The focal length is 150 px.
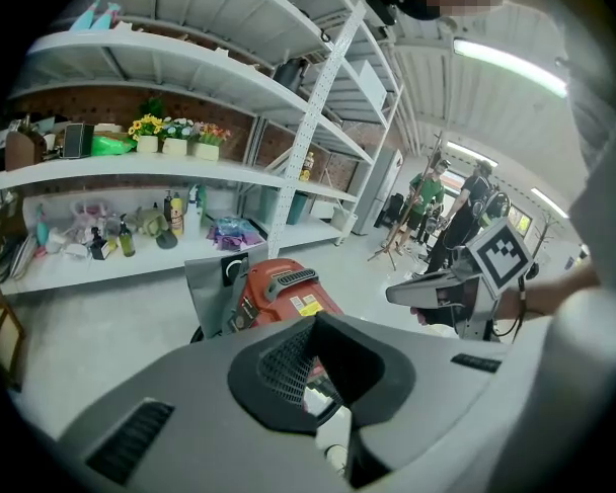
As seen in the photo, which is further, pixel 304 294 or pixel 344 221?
pixel 344 221

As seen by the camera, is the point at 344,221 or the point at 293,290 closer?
the point at 293,290

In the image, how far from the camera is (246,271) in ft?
1.253

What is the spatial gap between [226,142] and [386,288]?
1882 millimetres

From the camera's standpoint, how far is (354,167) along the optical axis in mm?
2324

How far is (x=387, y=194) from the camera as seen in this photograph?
246.5 cm

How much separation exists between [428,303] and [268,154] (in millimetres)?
1557

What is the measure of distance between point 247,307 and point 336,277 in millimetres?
1028

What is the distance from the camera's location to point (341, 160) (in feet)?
6.700

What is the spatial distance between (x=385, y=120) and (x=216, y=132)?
1.458m

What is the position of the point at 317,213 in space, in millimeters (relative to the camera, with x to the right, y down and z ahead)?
(138, -483, 2182)

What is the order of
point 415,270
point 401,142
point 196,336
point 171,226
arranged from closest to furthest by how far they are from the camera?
point 196,336 < point 171,226 < point 415,270 < point 401,142

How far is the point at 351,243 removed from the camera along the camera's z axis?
6.870 feet

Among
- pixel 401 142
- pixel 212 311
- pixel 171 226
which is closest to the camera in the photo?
pixel 212 311

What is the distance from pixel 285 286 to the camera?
1.003ft

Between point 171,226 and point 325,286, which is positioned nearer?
point 171,226

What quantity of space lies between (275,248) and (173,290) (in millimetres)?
653

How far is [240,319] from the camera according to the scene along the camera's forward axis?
30.1 centimetres

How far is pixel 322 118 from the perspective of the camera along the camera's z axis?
722 mm

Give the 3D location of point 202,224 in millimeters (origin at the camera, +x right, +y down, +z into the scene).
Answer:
(-703, -143, 909)

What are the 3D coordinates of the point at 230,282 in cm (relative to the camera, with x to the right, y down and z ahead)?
(-23.1, 11.0, 42.9)

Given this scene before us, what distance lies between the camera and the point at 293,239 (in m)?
1.176

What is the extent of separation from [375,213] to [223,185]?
2304 millimetres
